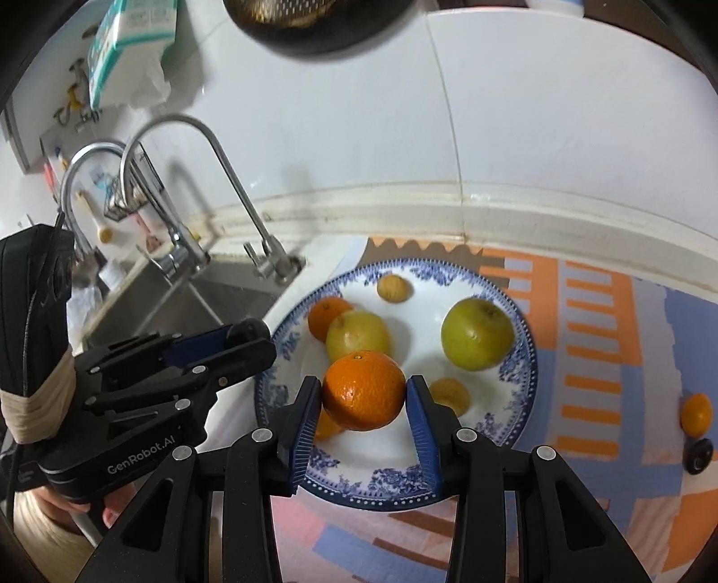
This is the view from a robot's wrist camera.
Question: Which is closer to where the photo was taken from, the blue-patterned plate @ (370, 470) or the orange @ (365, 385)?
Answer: the orange

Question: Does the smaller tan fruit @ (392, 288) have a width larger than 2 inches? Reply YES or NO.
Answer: NO

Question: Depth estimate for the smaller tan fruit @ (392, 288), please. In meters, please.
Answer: 0.238 meters

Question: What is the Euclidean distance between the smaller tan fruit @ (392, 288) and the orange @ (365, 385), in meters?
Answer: 0.137 meters

